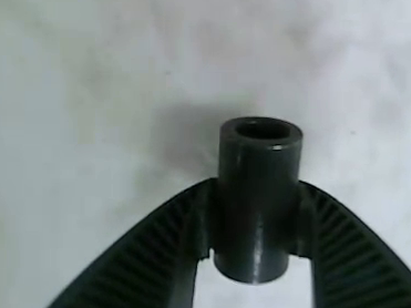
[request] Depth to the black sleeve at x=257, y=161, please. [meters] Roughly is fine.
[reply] 0.11
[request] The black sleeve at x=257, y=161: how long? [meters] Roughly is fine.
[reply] 0.04
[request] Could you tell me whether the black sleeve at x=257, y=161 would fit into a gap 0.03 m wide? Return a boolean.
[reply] true
